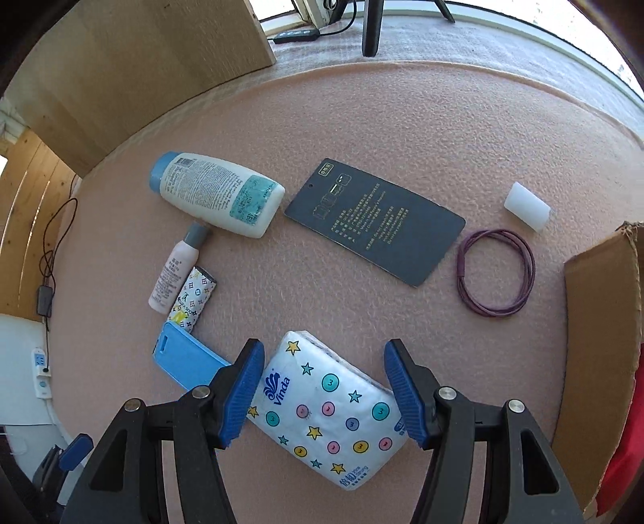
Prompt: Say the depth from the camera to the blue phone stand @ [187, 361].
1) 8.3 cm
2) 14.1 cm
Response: 2)

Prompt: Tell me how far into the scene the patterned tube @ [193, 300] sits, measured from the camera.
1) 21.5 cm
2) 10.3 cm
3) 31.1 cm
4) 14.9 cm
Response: 4)

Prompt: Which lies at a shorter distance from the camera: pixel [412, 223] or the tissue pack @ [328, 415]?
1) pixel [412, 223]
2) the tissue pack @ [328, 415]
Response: 2)

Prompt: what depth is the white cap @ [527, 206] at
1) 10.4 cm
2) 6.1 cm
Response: 1)

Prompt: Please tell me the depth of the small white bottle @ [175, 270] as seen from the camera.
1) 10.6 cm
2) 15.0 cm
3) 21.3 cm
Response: 2)

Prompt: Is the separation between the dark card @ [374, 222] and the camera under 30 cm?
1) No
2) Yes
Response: 2)

